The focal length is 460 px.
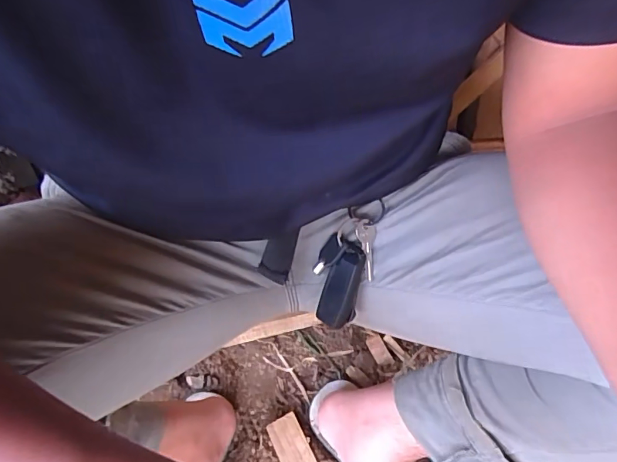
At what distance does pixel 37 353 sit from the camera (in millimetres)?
289

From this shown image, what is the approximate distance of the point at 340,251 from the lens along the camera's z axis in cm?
38.2

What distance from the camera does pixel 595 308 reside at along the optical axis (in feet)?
0.761

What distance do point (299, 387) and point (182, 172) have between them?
43.6cm

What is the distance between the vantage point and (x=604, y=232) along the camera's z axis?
24.1 cm

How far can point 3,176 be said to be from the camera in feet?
2.403

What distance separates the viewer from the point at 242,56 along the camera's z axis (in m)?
0.214

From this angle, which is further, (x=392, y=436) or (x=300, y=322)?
(x=300, y=322)

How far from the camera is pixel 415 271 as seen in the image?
369 mm

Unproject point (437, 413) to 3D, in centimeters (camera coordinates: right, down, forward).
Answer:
(11.8, 16.8, 42.3)

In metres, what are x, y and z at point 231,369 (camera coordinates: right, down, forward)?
(-0.105, 0.189, 0.622)

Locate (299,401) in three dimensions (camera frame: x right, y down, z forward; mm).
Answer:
(-12, 223, 597)

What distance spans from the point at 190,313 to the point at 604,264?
11.43 inches

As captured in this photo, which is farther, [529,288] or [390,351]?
[390,351]

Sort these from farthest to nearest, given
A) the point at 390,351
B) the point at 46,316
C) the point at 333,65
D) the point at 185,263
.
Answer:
the point at 390,351
the point at 185,263
the point at 46,316
the point at 333,65

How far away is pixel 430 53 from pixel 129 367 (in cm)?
30.7

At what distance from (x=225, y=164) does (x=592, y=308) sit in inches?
8.26

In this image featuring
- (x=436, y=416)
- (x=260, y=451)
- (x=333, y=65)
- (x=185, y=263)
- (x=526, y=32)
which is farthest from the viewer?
(x=260, y=451)

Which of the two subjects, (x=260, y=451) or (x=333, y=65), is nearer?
(x=333, y=65)

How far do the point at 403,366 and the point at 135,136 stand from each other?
0.501 metres

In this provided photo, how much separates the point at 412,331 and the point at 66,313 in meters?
0.274

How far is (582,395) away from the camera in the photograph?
12.87 inches

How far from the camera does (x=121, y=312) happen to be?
341 mm
